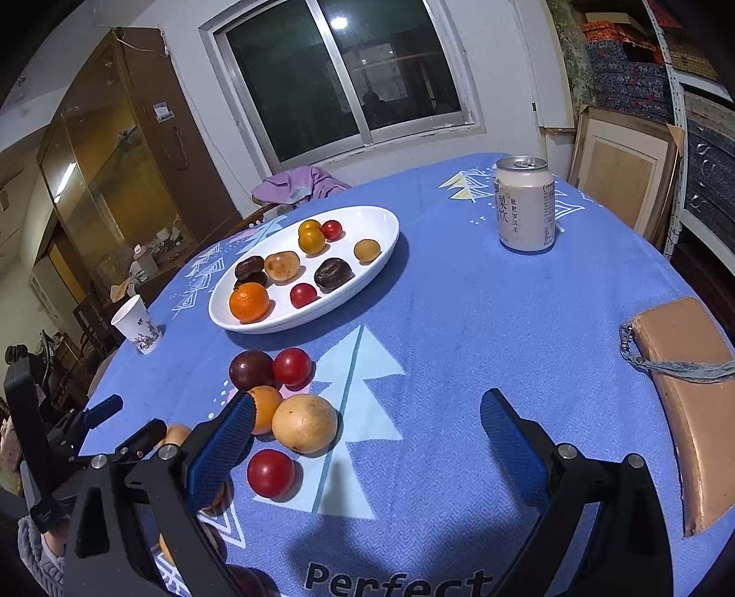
Would you say the white oval plate located at (381, 257) is behind the spot at pixel (468, 452), depth-wise, from the camera's view? Reply YES or NO.
YES
Say which is nearer to the lens: the drink can located at (524, 204) or the paper cup located at (136, 324).
the drink can
Where along the depth axis is the dark plum located at (250, 368), counting from the camera?
20.8 cm
Say the depth of the tan round fruit located at (304, 424).
16.2 cm
Can you tell how far the spot at pixel (399, 81) is from the camera?
105.4 cm
What is the depth value of the spot at pixel (250, 530)?
13.5 cm
Which lies at a shorter distance from the camera: the spot at pixel (311, 88) or the spot at pixel (510, 306)?
the spot at pixel (510, 306)
